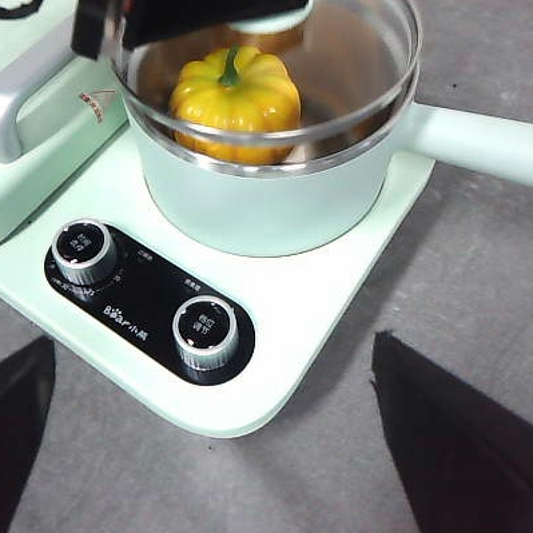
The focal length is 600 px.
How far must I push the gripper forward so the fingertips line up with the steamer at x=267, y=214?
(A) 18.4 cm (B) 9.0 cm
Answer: A
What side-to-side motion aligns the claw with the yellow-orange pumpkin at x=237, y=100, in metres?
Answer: right 0.015 m
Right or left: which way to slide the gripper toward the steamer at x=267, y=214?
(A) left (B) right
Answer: B
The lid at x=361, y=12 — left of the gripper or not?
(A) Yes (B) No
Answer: B
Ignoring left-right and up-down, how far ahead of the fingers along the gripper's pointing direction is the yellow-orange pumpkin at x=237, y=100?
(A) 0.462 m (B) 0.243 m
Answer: B
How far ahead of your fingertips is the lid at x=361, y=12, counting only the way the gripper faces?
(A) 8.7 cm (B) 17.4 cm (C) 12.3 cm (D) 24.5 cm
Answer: D
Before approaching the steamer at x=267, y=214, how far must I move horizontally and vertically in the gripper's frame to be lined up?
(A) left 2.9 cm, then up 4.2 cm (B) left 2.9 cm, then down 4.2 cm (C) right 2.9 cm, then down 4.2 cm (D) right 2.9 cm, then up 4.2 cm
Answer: C
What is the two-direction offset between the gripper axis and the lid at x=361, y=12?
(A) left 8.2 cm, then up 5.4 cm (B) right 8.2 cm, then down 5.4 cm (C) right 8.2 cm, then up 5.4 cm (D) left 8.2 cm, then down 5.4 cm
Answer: C
